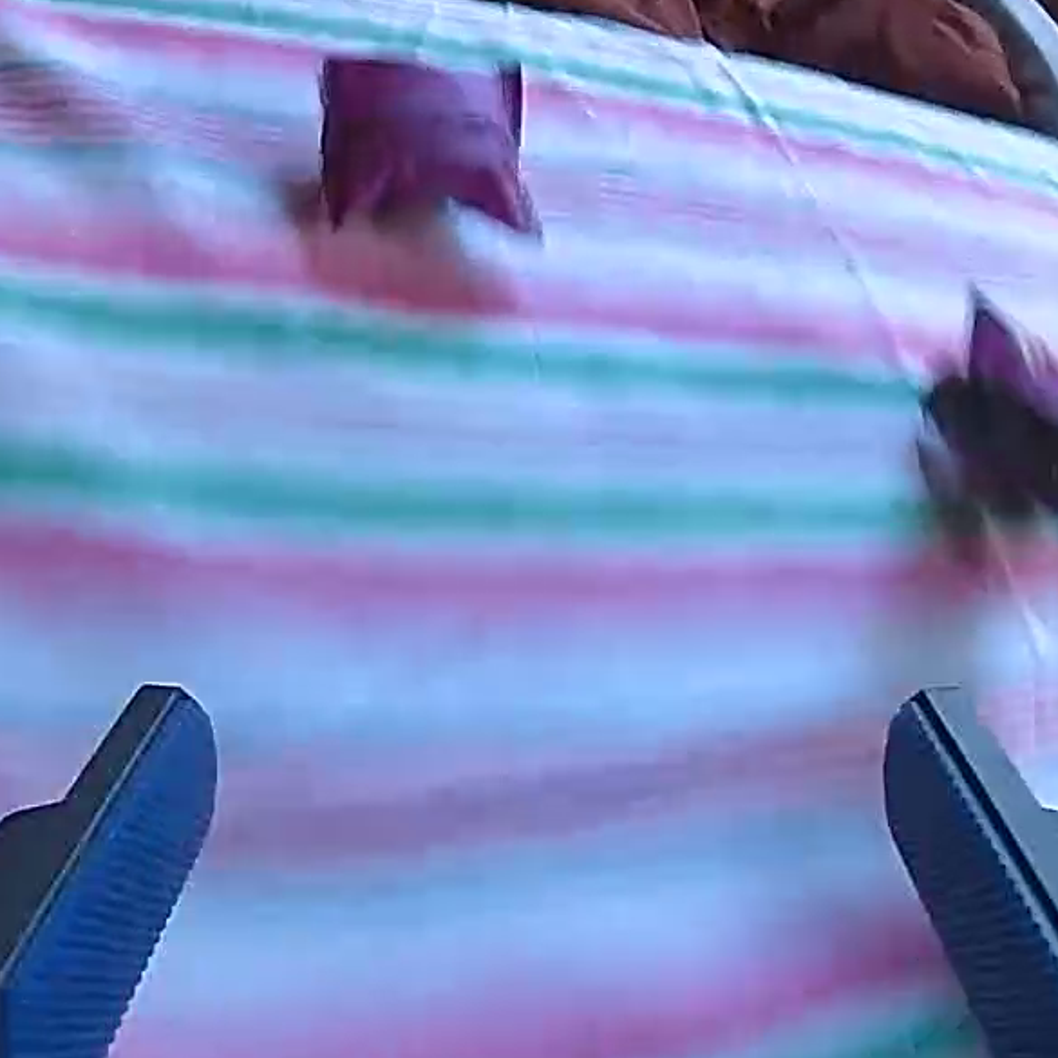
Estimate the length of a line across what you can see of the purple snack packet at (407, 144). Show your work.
Actual span ≈ 5.1 cm
Edge pixels: (322, 141), (519, 148)
Span in pixels = √((519 - 322)² + (148 - 141)²) = 197 px
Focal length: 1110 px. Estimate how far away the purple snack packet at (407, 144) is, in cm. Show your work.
Depth = focal length · actual span / span in pixels = 1110 · 5.1 / 197 = 28.7 cm
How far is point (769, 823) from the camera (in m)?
0.21
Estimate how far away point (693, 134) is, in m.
0.38
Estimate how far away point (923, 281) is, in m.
0.38
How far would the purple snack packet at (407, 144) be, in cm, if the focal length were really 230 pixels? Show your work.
Depth = focal length · actual span / span in pixels = 230 · 5.1 / 197 = 6.0 cm
